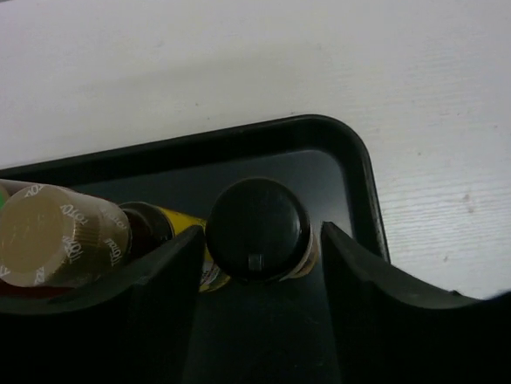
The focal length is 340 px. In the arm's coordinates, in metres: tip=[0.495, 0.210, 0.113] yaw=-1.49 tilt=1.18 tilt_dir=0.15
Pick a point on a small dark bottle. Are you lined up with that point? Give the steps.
Small dark bottle: pixel (261, 240)
Going straight down, the gripper lands at: (262, 231)
Gap right in the image ≈ 0.004 m
Gap up in the image ≈ -0.006 m
Image right, in the arm's axes = (cos(yaw), sin(yaw)) = (cos(-1.49), sin(-1.49)) = (0.081, -0.997)
Image up, in the arm's axes = (-sin(yaw), cos(yaw)) = (0.997, 0.081)
Move = gap right × image right + gap up × image up = 0.004 × (0.081, -0.997) + (-0.006) × (0.997, 0.081) = (-0.006, -0.004) m
Goal = tip + move = (0.495, 0.210) + (-0.006, -0.004) = (0.489, 0.206) m
Length of the move = √((-0.006)² + (-0.004)²) = 0.007 m
Lined up (within 0.02 m)? 0.007 < 0.02, so yes
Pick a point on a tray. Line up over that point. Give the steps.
Tray: pixel (263, 339)
Going straight down, the gripper lands at: (262, 231)
Gap right in the image ≈ -0.017 m
Gap up in the image ≈ -0.054 m
Image right, in the arm's axes = (cos(yaw), sin(yaw)) = (cos(-1.49), sin(-1.49)) = (0.081, -0.997)
Image up, in the arm's axes = (-sin(yaw), cos(yaw)) = (0.997, 0.081)
Move = gap right × image right + gap up × image up = -0.017 × (0.081, -0.997) + (-0.054) × (0.997, 0.081) = (-0.055, 0.013) m
Goal = tip + move = (0.495, 0.210) + (-0.055, 0.013) = (0.440, 0.223) m
Length of the move = √((-0.055)² + 0.013²) = 0.057 m
Lined up before moving (within 0.02 m)? 0.057 ≥ 0.02, so no
